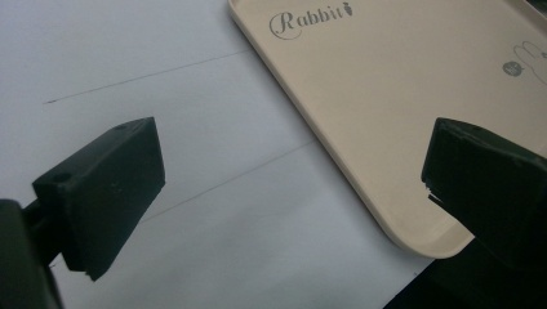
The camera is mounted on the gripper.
Of the two, point (x=318, y=56) and the pale blue table cover near (x=195, y=193), the one nearest the camera is the pale blue table cover near (x=195, y=193).
In this image, the depth of point (x=239, y=115) is roughly 195mm.
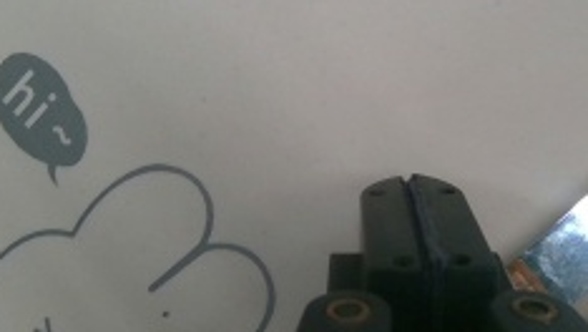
Of the two, point (x=272, y=293) and point (x=353, y=295), the one nearest the camera is point (x=353, y=295).
In this image, the depth of point (x=586, y=182) is roughly 104mm.
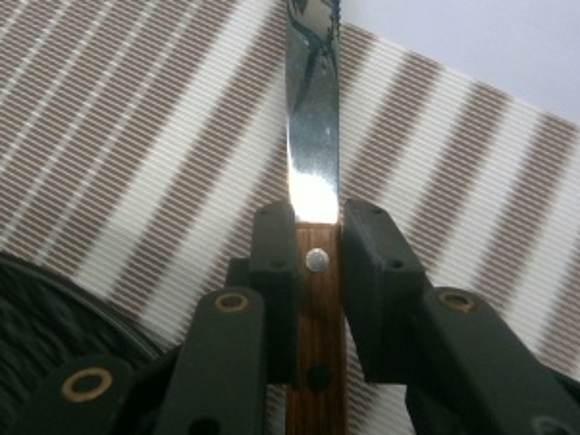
Of the two, the knife near (x=315, y=126) and the striped placemat near (x=66, y=106), the one nearest the camera is the knife.
In this image, the depth of point (x=16, y=122) is roughly 125mm.
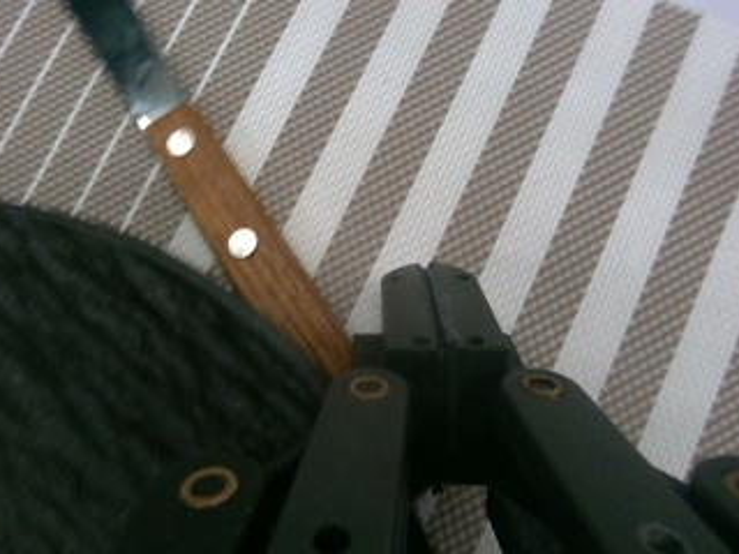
Of the two, point (x=176, y=95) and the round mat near (x=63, y=382), the one nearest the camera is the round mat near (x=63, y=382).
In this image, the depth of the knife near (x=225, y=218) is roughly 106mm.
